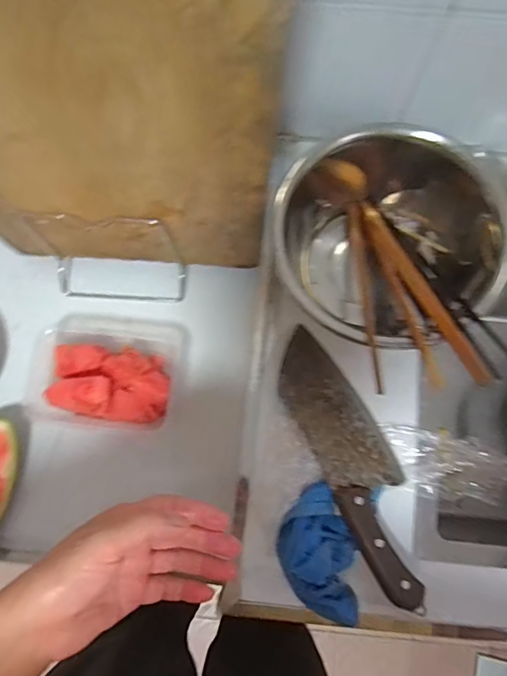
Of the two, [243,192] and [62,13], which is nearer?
[62,13]

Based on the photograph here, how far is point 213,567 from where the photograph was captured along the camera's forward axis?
332 millimetres

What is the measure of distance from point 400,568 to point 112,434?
0.368 metres

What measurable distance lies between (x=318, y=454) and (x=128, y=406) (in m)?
0.230

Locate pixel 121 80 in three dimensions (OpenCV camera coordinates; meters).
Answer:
(-0.088, -0.170, 0.318)

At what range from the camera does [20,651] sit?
10.04 inches

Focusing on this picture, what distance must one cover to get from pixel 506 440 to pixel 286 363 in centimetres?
41.5

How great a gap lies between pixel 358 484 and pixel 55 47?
1.340ft

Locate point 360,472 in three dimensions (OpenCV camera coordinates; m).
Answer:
(0.102, 0.130, 0.447)

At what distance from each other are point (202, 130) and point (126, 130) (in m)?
0.061

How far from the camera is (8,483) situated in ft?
1.718

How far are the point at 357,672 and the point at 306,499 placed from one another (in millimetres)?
1082

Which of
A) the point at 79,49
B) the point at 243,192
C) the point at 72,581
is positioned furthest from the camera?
the point at 243,192

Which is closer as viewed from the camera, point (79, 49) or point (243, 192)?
point (79, 49)

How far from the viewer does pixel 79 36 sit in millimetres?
285

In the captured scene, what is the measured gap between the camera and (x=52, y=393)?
1.758ft

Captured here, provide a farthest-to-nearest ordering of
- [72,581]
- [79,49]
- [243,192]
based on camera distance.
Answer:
[243,192]
[79,49]
[72,581]

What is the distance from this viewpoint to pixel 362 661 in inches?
47.87

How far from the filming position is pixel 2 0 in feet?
0.852

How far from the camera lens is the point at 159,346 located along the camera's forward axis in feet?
1.865

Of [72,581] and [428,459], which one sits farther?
[428,459]

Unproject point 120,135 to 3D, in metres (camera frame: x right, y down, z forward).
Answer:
(-0.105, -0.158, 0.376)

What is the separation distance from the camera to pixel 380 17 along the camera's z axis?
1.335 feet
